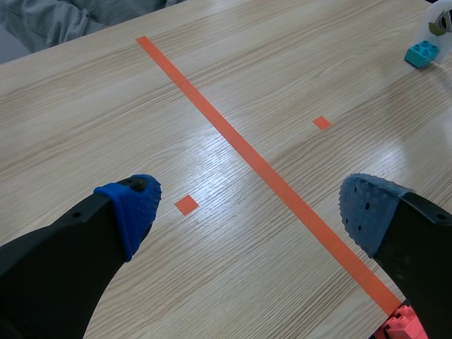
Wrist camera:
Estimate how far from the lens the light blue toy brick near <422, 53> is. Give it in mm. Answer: Approx. 435 mm.
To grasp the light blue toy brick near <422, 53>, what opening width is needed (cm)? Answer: Approx. 4 cm.
